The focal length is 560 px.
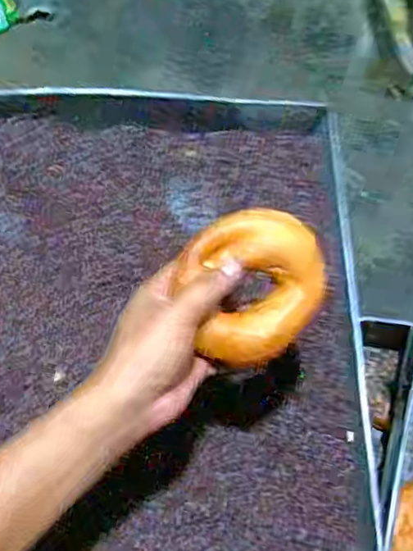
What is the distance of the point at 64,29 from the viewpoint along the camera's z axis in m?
1.279

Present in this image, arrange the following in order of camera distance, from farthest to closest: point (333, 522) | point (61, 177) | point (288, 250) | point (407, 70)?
point (407, 70) → point (61, 177) → point (333, 522) → point (288, 250)

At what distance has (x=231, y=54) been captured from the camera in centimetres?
140.0

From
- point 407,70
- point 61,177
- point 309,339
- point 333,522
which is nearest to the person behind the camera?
point 333,522

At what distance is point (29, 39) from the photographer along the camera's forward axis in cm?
125.7

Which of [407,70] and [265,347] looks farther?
[407,70]

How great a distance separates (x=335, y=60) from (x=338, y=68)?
0.020m

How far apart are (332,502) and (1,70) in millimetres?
1156

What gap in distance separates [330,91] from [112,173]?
86.3 centimetres

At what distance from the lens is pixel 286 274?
0.392 meters

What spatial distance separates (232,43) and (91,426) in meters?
1.229

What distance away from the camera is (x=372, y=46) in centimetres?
135.2

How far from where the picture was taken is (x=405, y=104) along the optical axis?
125.7 centimetres

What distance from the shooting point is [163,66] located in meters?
1.401

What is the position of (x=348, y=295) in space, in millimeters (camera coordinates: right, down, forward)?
(129, 23, 547)

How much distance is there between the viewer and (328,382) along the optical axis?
53.0 centimetres

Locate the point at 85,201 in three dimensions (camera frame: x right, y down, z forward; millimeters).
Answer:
(-130, -76, 597)

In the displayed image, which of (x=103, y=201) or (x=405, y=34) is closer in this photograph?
(x=103, y=201)

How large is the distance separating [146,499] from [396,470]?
0.227 meters

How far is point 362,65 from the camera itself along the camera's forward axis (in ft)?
4.405

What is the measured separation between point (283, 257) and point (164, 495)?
0.788ft

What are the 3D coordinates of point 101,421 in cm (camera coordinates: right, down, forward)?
(-6.6, 9.2, 33.8)

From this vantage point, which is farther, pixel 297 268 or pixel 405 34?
pixel 405 34
